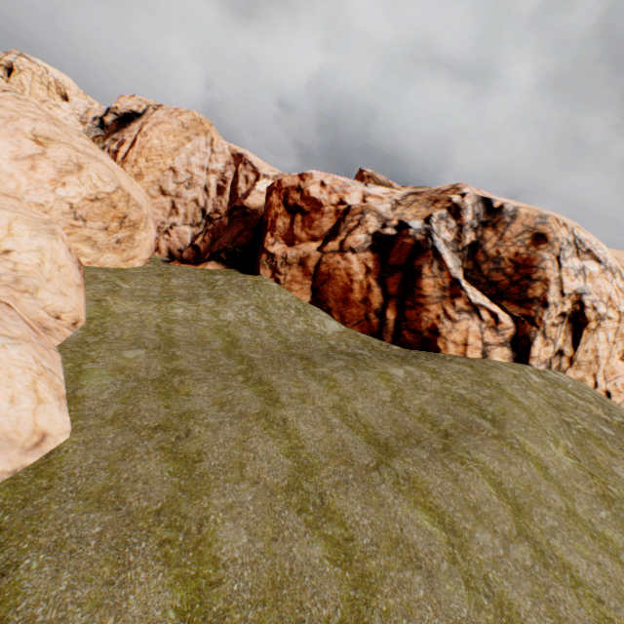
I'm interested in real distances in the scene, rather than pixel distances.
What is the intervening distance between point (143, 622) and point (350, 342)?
17.4m

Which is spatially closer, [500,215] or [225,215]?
[500,215]

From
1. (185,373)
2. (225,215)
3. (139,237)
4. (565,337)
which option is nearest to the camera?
(185,373)

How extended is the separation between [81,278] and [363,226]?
19.2 metres

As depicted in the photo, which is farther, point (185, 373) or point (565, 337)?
point (565, 337)

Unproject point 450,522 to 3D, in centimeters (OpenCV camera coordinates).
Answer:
(382, 578, 858)

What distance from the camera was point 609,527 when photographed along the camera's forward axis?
10.6 metres

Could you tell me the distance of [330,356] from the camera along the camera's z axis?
17453mm

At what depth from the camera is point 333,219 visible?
26.9m

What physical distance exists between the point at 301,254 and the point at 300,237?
276cm

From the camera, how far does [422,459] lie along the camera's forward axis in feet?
34.9

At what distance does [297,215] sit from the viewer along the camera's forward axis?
28.8m

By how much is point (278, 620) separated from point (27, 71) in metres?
99.4

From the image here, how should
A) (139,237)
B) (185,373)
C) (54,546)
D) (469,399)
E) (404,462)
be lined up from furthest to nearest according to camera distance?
1. (139,237)
2. (469,399)
3. (185,373)
4. (404,462)
5. (54,546)

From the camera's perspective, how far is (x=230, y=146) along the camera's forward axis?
57562mm

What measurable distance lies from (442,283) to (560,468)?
490 inches

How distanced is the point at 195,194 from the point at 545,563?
59.9 metres

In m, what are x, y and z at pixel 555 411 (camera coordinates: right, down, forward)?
(12.94, 5.32, 16.59)

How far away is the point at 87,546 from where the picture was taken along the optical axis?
5.79 m

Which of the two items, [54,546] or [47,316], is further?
[47,316]

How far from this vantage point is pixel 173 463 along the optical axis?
809 centimetres

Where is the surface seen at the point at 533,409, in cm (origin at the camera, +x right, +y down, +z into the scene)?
(1135, 496, 1596)

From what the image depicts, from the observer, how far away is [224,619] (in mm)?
5328
